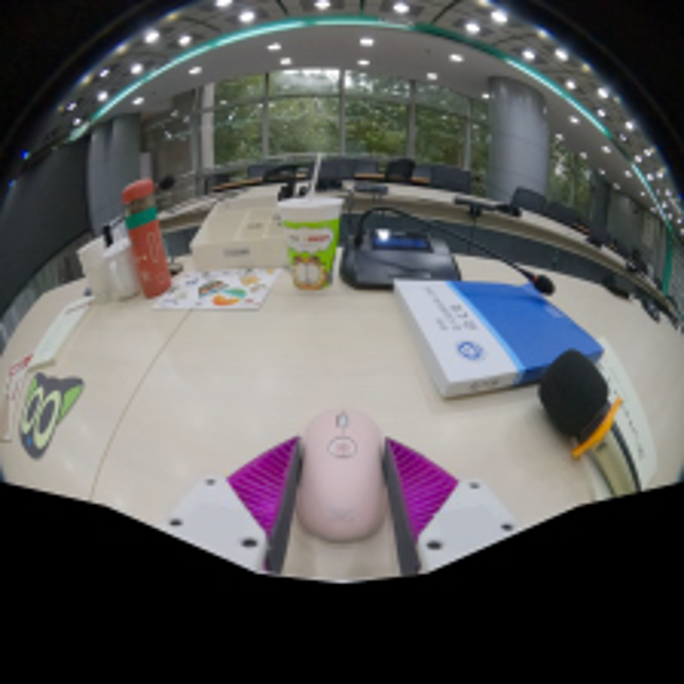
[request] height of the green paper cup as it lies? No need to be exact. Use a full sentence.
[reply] In this pose, the height of the green paper cup is 13 centimetres.
